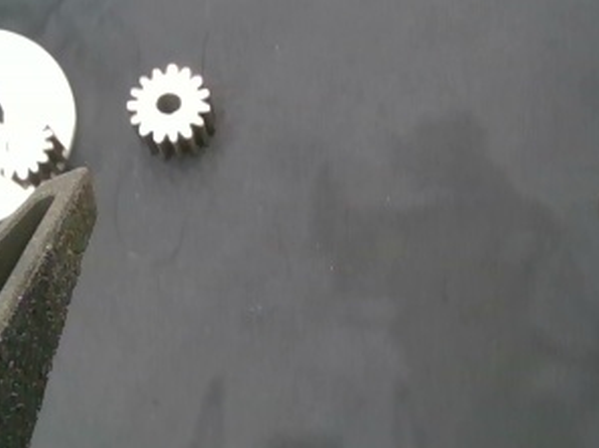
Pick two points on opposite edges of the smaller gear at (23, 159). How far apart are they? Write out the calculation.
Physical size ≈ 3.4 cm
Edges: (21, 184), (27, 128)
Size in pixels = √((27 - 21)² + (184 - 128)²) = 56 px
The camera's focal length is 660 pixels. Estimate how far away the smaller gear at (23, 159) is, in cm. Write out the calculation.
Distance = focal length × physical size / size in pixels = 660 × 3.4 / 56 = 40.1 cm
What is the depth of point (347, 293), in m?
0.391
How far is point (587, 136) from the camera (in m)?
0.415
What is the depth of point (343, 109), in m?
0.423
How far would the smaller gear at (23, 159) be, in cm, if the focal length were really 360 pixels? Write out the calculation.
Distance = focal length × physical size / size in pixels = 360 × 3.4 / 56 = 21.9 cm
